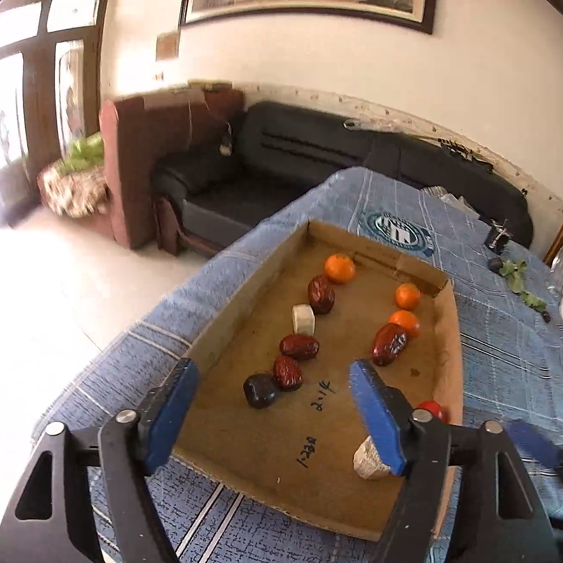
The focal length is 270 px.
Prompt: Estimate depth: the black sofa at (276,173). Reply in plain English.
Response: Close to 141.3 cm.

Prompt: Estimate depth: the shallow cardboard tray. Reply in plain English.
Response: Close to 16.2 cm.

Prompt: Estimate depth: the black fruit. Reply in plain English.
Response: Close to 17.6 cm.

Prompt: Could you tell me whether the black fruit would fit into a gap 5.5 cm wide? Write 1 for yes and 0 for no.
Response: 1

